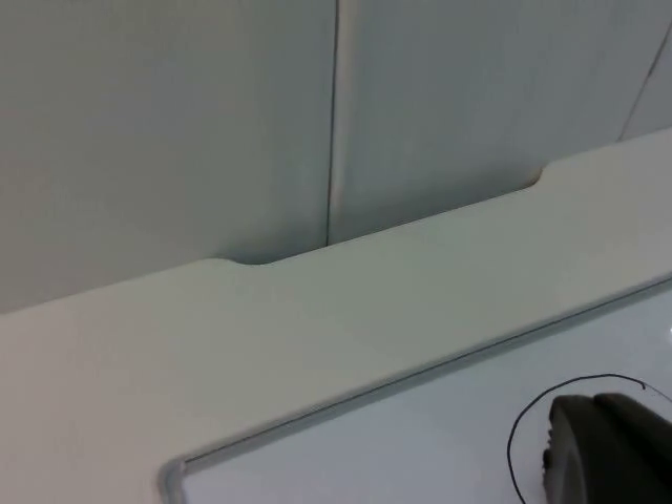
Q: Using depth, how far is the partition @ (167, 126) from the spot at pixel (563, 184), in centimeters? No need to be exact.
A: approximately 46 cm
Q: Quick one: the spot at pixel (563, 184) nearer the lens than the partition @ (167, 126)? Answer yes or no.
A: no
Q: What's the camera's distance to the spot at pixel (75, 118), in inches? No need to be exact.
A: approximately 20 in
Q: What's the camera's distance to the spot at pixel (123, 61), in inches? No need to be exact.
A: approximately 19 in
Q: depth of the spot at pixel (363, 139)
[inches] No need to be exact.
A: approximately 25 in
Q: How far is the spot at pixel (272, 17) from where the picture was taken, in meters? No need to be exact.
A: approximately 0.50 m
